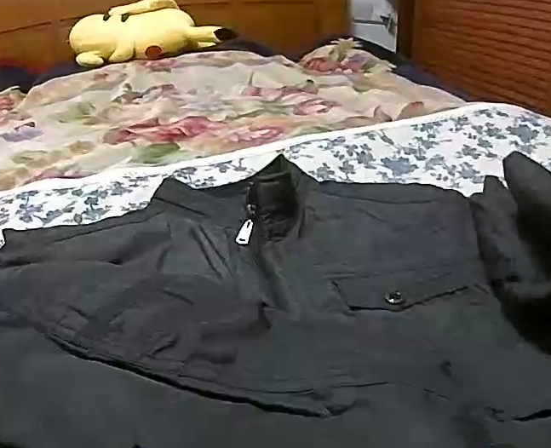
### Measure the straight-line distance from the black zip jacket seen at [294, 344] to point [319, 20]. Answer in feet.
Around 5.5 feet.

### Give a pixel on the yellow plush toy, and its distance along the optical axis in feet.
[140, 33], 4.8 feet

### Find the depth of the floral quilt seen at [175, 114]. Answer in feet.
Around 3.5 feet.

